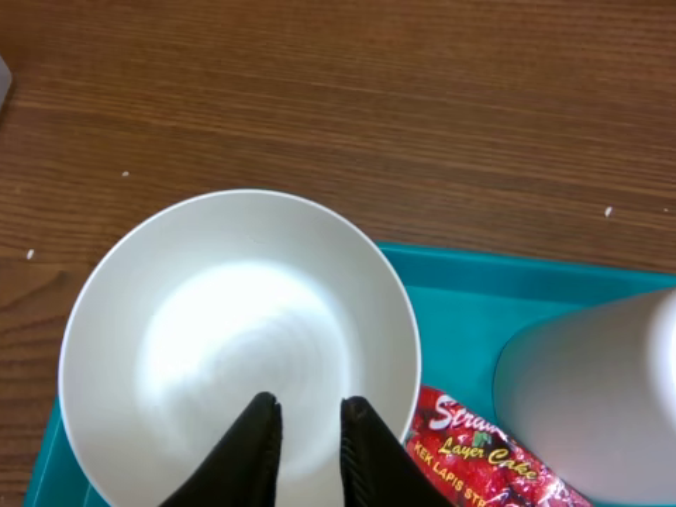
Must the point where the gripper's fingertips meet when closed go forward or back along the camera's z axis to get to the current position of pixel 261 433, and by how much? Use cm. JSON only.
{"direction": "back", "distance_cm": 1.9}

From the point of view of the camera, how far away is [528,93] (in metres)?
0.279

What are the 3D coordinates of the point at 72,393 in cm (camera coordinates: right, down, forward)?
(-8.9, 4.7, 14.8)

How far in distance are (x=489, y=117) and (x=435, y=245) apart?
0.091 m

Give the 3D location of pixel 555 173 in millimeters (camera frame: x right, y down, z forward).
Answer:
(119, -44, 257)

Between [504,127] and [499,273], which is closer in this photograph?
[499,273]

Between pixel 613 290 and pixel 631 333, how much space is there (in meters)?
0.088

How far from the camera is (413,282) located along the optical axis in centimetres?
21.6

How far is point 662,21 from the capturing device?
314mm

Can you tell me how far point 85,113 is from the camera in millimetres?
245

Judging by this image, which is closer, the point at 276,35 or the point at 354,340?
the point at 354,340

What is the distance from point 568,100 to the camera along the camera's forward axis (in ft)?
0.916

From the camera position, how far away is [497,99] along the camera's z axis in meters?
0.275

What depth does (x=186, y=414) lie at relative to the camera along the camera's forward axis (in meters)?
0.177

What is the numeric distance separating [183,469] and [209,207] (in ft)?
0.321

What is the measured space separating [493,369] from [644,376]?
0.270ft

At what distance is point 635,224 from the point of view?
248 mm

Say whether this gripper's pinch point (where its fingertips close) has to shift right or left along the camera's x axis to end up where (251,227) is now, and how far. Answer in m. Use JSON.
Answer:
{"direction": "left", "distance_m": 0.029}

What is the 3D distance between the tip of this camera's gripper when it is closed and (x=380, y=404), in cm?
7.6

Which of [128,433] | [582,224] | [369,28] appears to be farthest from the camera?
[369,28]

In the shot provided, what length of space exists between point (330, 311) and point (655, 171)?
0.675 ft

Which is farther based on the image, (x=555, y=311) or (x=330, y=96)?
(x=330, y=96)

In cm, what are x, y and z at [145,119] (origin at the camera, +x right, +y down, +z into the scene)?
(-10.7, -7.4, 24.7)

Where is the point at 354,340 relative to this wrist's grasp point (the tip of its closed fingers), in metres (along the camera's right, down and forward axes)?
(0.013, 0.001, 0.093)

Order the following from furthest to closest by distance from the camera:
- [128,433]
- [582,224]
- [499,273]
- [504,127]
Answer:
[504,127] > [582,224] > [499,273] > [128,433]

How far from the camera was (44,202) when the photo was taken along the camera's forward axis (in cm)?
22.1

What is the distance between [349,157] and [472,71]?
0.101m
